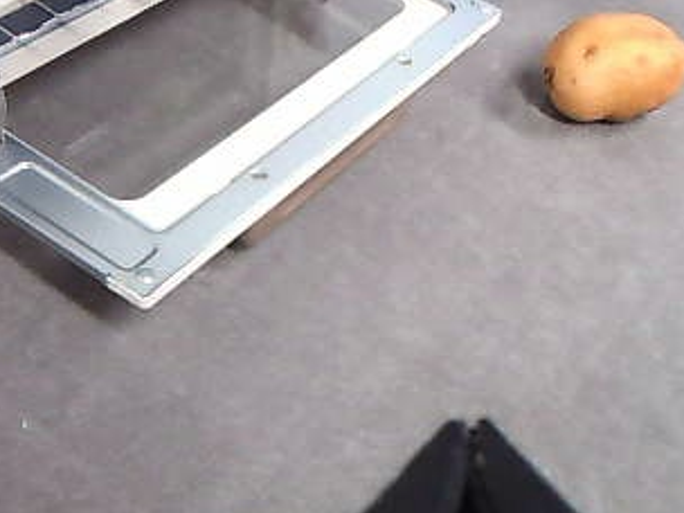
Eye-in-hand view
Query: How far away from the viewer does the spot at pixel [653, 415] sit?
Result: 47.0cm
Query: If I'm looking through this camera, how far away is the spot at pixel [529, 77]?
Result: 62.1cm
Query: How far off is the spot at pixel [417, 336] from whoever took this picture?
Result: 47.6cm
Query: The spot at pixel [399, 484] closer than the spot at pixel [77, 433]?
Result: yes
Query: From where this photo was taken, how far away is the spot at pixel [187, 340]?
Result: 45.3cm
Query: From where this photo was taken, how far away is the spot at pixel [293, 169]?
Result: 46.4cm
